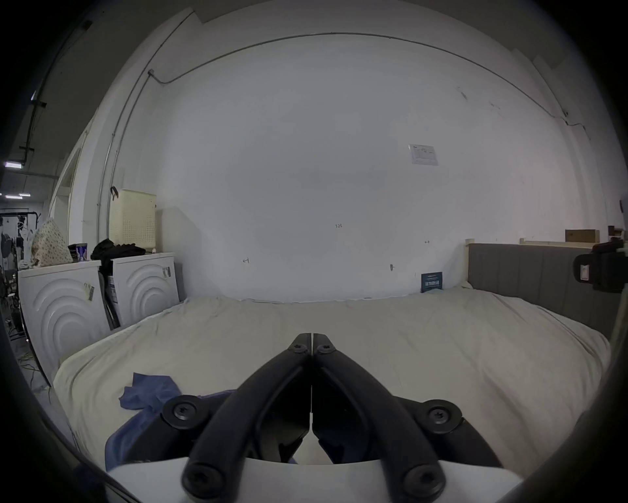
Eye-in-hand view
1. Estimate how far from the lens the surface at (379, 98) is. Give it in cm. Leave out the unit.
108.4
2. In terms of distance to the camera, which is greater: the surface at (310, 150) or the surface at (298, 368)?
surface at (310, 150)
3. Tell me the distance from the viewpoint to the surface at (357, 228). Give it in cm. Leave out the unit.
116.3
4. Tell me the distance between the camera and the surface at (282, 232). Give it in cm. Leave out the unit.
120.3
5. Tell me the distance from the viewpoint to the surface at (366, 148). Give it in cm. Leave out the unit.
112.4
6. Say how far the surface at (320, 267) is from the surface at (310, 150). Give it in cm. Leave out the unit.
79.7
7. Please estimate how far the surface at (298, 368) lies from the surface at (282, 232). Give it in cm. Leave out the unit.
116.2
